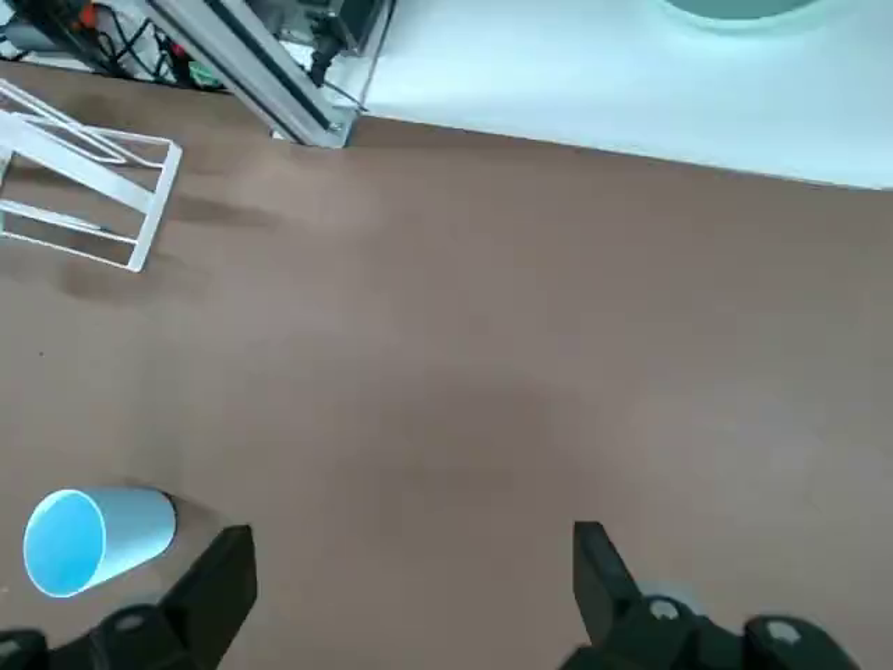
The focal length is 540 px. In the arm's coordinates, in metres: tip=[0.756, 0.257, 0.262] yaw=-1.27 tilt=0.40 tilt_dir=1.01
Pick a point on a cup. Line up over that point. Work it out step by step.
Cup: at (88, 536)
Spot straight below the gripper: (530, 471)
Gap right in the picture ~ -0.363 m
Gap up in the picture ~ -0.055 m
Picture right, in the arm's axes = (cos(yaw), sin(yaw)) = (cos(-1.27), sin(-1.27)) = (0.296, -0.955)
Picture up, in the arm's axes = (-sin(yaw), cos(yaw)) = (0.955, 0.296)
Move = gap right * picture right + gap up * picture up = -0.363 * (0.296, -0.955) + (-0.055) * (0.955, 0.296) = (-0.160, 0.330) m
Goal = tip + move = (0.756, 0.257) + (-0.160, 0.330) = (0.596, 0.587) m
Distance to move = sqrt((-0.160)**2 + 0.330**2) = 0.367 m
Lined up before the move (within 0.02 m)? 0.367 >= 0.02, so no
